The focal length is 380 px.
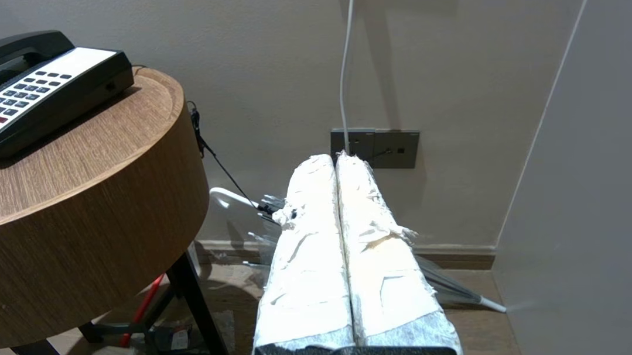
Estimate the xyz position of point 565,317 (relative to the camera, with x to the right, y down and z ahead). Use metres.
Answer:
(0.414, 0.234, 0.627)

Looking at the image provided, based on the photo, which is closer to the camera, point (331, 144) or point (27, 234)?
point (27, 234)

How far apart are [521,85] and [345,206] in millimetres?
697

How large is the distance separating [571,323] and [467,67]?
454 millimetres

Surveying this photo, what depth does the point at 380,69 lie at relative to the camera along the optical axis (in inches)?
26.42

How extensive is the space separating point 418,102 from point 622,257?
0.384m

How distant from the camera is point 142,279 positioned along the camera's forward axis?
424 millimetres

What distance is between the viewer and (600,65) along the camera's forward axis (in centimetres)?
55.0

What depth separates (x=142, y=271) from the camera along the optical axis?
420 mm

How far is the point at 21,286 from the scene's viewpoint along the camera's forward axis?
0.338m

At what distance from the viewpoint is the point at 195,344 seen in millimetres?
811

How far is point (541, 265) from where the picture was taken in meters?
0.709

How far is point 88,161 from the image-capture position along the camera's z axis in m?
0.388

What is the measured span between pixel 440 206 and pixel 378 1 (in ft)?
1.542

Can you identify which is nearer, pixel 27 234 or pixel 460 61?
pixel 27 234

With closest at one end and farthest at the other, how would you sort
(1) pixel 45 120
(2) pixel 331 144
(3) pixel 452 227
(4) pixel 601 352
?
(1) pixel 45 120 → (4) pixel 601 352 → (2) pixel 331 144 → (3) pixel 452 227

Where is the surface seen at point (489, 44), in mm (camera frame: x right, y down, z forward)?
(287, -220, 637)

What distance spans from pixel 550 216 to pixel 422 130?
273 millimetres

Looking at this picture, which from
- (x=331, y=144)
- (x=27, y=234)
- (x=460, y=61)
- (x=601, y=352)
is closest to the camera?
(x=27, y=234)

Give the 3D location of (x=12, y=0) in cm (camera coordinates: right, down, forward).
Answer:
(-51.2, -29.8, 61.9)

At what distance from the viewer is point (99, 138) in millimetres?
425

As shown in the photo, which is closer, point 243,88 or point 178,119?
point 178,119

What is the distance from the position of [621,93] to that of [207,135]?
68.1 cm
